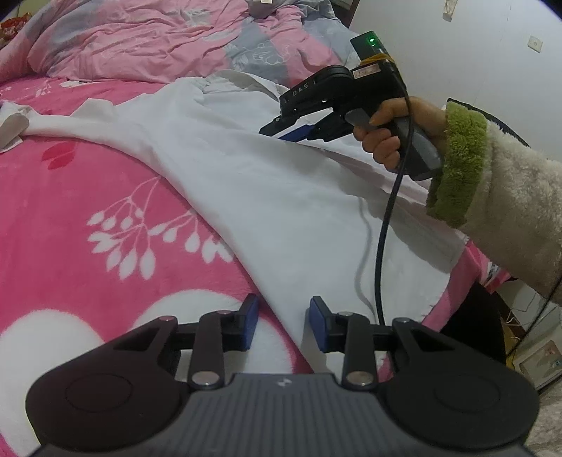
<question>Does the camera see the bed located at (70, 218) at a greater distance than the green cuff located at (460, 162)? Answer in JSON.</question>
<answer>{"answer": false}</answer>
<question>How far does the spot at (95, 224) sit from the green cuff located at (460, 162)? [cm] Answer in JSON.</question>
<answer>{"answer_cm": 31}</answer>
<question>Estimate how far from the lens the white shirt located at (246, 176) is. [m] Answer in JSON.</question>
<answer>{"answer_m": 0.25}</answer>
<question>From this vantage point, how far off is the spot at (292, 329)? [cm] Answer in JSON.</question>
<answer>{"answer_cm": 14}</answer>
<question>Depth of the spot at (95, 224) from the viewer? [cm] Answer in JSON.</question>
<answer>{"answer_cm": 16}</answer>
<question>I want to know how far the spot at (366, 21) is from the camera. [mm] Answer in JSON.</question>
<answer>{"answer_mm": 1417}</answer>
